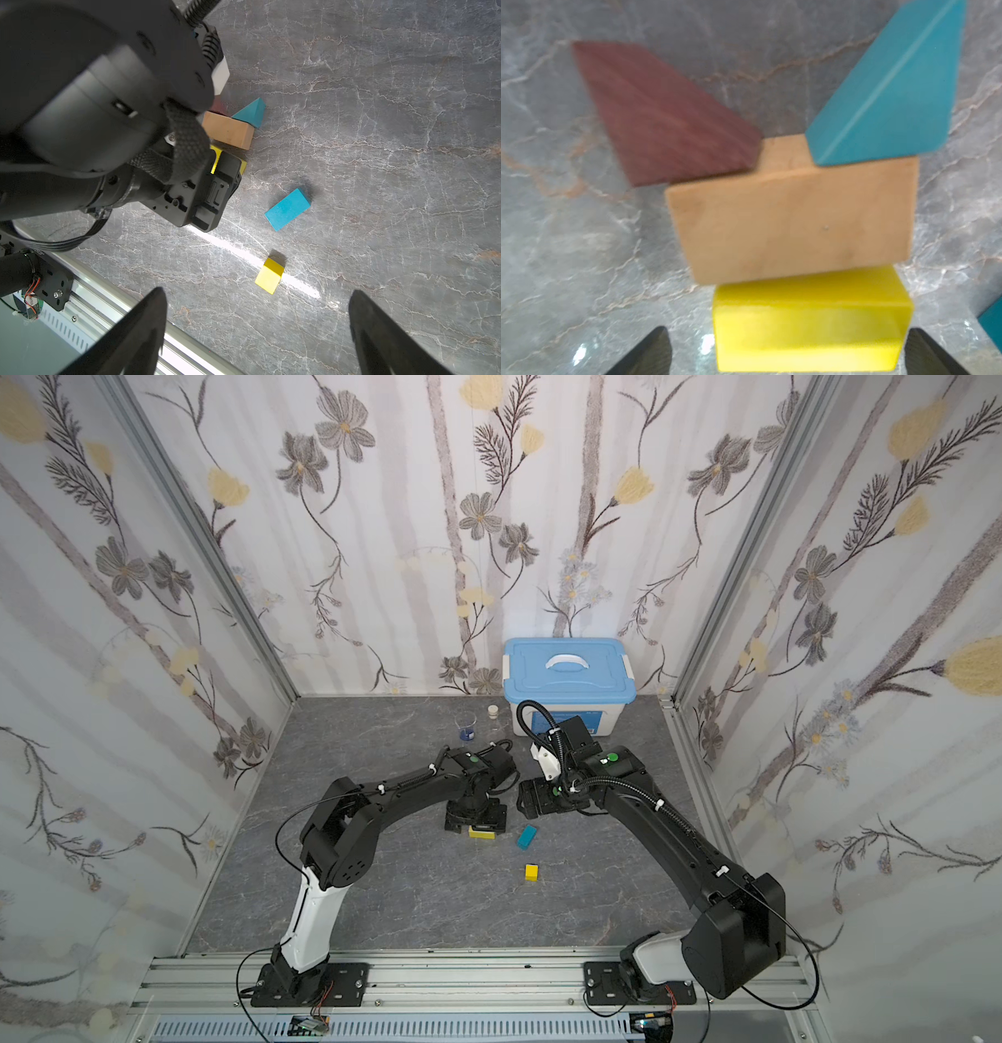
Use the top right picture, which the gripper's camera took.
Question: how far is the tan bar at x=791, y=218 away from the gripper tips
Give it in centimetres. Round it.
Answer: 5 centimetres

